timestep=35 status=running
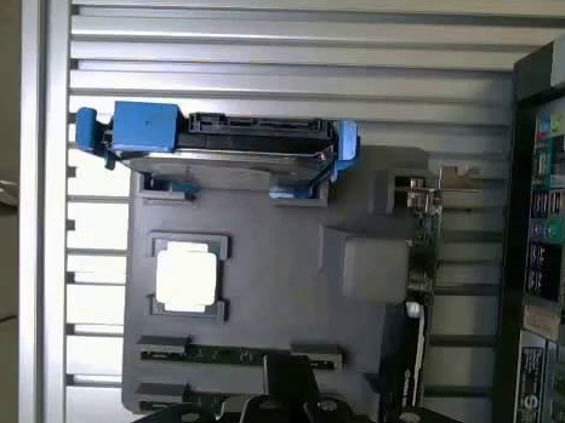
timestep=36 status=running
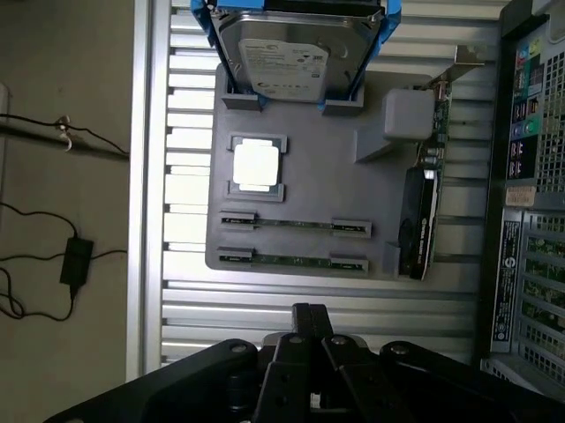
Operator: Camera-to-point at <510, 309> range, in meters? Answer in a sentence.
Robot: The point at <510, 309> has a depth from the camera of 0.336 m.
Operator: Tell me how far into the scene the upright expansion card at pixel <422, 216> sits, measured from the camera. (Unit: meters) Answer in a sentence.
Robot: The scene depth at the upright expansion card at pixel <422, 216> is 0.272 m.
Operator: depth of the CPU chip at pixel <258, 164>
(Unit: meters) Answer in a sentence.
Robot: As far as I can tell, the CPU chip at pixel <258, 164> is 0.332 m from the camera.
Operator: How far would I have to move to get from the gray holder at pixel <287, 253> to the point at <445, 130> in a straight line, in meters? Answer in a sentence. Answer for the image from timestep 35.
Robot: The 3D distance between the gray holder at pixel <287, 253> and the point at <445, 130> comes to 0.150 m.
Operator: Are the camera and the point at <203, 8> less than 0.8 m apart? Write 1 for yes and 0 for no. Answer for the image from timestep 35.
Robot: 1
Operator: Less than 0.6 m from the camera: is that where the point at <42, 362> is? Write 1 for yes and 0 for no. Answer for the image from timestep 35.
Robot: 1
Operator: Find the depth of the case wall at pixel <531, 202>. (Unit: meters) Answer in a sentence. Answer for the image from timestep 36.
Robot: Along the camera's viewing axis, the case wall at pixel <531, 202> is 0.294 m out.
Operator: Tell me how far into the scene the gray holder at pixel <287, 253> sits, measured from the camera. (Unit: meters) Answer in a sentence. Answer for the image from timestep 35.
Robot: Looking through the camera, the gray holder at pixel <287, 253> is about 0.349 m away.
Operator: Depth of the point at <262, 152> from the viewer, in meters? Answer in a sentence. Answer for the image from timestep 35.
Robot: The image puts the point at <262, 152> at a depth of 0.201 m.
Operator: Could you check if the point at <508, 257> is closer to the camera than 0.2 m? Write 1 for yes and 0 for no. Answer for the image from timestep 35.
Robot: 0
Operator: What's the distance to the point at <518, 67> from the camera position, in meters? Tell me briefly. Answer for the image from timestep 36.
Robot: The point at <518, 67> is at a depth of 0.317 m.
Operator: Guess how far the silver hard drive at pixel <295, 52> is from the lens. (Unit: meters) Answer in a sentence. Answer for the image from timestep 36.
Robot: As far as I can tell, the silver hard drive at pixel <295, 52> is 0.234 m from the camera.
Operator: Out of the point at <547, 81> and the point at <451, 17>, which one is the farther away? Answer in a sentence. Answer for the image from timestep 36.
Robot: As for the point at <547, 81> and the point at <451, 17>, the farther away is the point at <451, 17>.
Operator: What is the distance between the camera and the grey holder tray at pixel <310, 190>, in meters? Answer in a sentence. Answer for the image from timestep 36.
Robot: In camera coordinates, the grey holder tray at pixel <310, 190> has a depth of 0.345 m.
